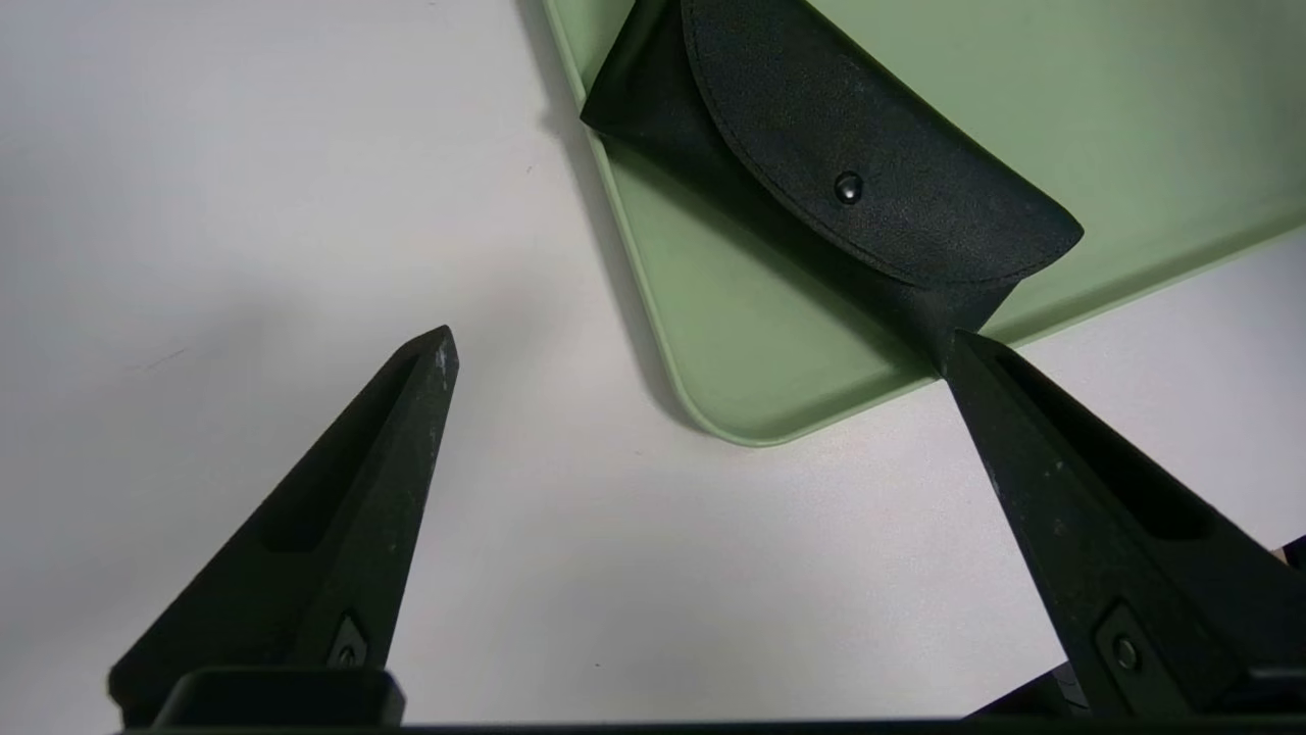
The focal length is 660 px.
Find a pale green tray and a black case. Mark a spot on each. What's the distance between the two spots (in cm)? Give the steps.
Pale green tray: pixel (1131, 98), depth ≈ 27.9 cm
Black case: pixel (741, 93), depth ≈ 19.8 cm
Gap in the image plane ≈ 18.1 cm
Depth gap = 27.9 − 19.8 = 8.1 cm
Straight-line distance = √(gap in the image plane² + depth gap²) = √(18.1² + 8.1²) = 19.8 cm
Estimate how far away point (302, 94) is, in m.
0.210
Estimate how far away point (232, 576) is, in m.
0.067
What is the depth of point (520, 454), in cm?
22.7
